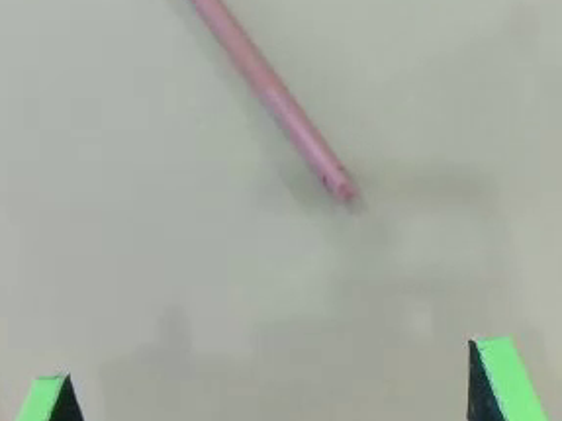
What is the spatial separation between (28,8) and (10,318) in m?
0.12

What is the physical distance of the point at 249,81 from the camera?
255 millimetres

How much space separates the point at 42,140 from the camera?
0.27 meters

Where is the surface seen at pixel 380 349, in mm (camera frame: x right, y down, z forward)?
(35, 49, 246)

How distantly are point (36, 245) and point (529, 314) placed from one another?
0.609 ft

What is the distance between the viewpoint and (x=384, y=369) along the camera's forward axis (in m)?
0.24

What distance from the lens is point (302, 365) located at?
0.25 metres

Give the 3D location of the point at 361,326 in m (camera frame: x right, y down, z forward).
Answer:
(0.028, 0.041, 0.247)

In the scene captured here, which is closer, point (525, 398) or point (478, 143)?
point (525, 398)

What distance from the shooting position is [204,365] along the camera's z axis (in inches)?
10.00

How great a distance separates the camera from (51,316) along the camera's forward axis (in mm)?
263

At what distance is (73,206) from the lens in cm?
26.3

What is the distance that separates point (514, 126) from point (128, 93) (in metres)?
0.14

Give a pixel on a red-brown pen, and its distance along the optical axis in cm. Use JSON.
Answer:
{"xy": [239, 53], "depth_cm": 25.5}

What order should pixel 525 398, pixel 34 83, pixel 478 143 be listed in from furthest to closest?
1. pixel 34 83
2. pixel 478 143
3. pixel 525 398

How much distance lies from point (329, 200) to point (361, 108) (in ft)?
0.11

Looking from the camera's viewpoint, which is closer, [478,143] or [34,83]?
[478,143]

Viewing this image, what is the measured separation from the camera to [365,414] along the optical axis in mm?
245
